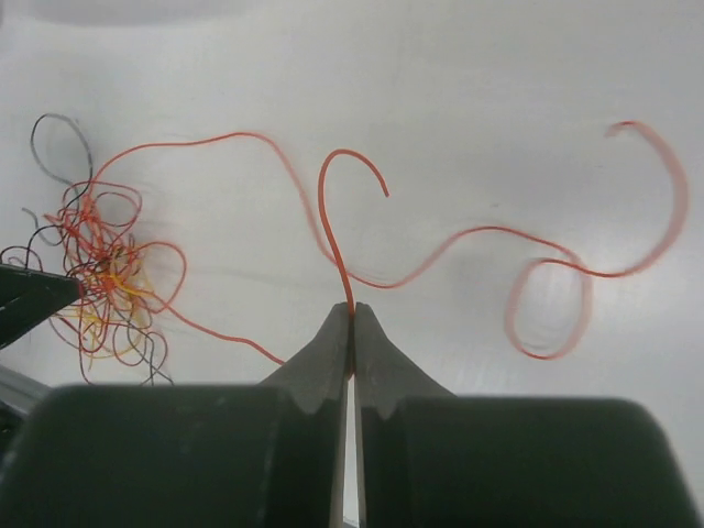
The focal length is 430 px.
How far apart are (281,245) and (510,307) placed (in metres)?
0.179

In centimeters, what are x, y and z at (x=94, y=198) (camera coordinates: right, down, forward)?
(-25.1, -6.5, 40.3)

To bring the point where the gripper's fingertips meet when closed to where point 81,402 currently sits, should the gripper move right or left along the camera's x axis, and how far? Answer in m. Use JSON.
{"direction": "left", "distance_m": 0.020}

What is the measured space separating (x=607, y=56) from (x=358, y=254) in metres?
0.203

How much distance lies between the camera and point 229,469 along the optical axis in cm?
3.0

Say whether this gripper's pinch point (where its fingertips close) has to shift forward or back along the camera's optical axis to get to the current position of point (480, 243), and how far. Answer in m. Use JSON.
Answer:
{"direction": "forward", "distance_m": 0.143}

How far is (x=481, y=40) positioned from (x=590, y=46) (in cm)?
6.6

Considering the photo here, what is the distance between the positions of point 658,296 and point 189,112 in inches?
14.75

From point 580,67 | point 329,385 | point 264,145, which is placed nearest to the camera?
point 329,385

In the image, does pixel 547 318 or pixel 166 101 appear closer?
pixel 547 318

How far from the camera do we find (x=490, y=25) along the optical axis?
281 millimetres

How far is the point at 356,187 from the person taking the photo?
319 millimetres

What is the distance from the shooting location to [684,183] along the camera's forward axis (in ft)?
0.823

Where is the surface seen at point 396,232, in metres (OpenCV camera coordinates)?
(0.028, -0.025, 0.311)

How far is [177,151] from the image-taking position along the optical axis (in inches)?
14.57

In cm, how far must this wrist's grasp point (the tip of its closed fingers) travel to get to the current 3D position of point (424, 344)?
17.2

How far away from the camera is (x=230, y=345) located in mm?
364

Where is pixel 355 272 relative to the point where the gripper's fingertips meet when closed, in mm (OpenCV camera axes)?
(0, -14, 174)

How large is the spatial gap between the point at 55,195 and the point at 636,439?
20.01 inches

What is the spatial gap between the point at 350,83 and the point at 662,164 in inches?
8.29

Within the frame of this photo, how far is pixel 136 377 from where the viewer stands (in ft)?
1.310

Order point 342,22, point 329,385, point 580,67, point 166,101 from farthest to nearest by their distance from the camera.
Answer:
point 166,101 → point 342,22 → point 580,67 → point 329,385

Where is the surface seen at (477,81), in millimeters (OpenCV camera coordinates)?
(81, -124, 286)

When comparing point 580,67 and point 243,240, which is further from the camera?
point 243,240

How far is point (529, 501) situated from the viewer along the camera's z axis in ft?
0.094

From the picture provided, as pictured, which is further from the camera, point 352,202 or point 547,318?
point 352,202

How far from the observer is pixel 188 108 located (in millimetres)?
364
